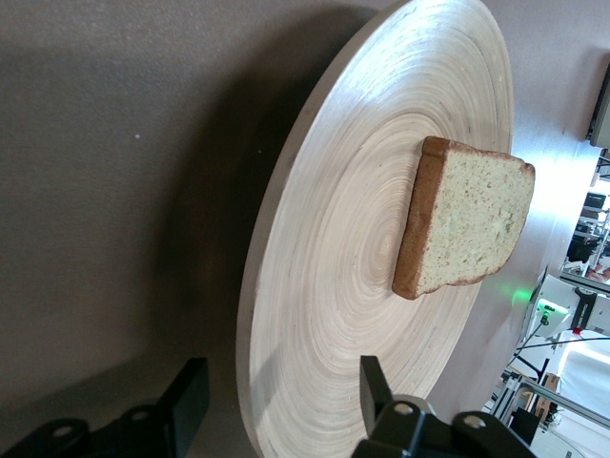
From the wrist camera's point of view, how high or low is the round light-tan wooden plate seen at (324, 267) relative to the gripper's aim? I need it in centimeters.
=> up 4.1
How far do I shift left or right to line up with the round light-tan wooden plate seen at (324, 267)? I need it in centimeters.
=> right 1.9
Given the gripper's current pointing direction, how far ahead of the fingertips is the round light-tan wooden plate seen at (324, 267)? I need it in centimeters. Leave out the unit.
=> 3.7
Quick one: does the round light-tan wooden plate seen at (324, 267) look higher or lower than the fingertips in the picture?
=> higher
